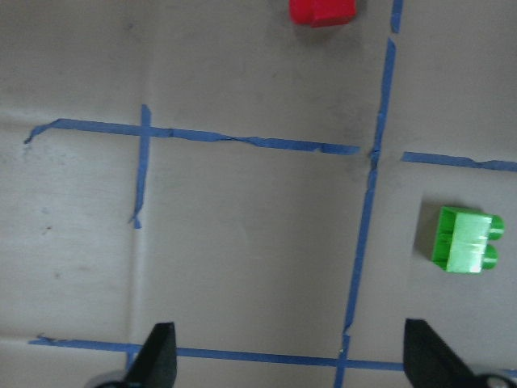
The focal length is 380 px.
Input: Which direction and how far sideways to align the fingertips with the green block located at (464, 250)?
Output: 192 mm right.
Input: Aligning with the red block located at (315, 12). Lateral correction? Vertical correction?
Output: 37 mm right and 199 mm up.
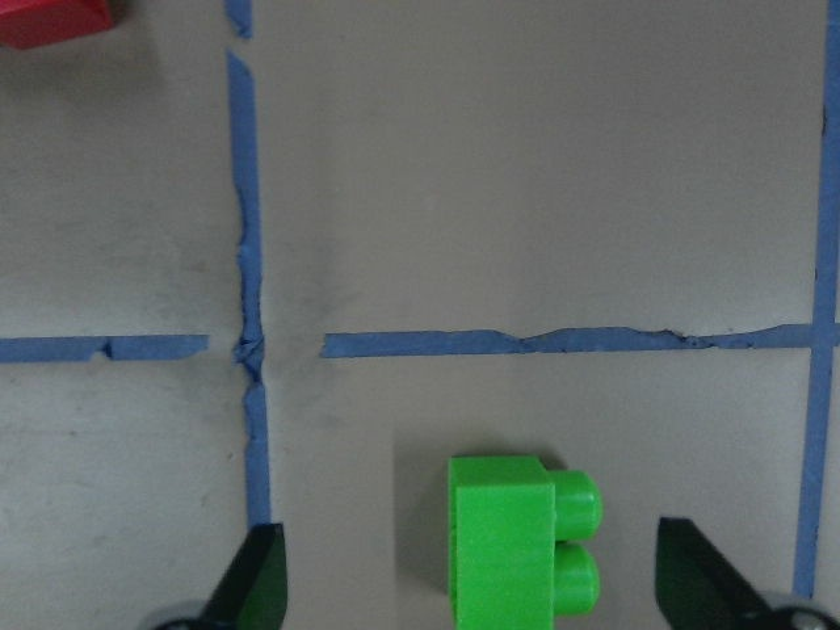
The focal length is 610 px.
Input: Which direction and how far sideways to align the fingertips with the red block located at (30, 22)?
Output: 147 mm left.
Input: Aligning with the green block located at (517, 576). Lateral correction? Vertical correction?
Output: 24 mm right and 48 mm down.
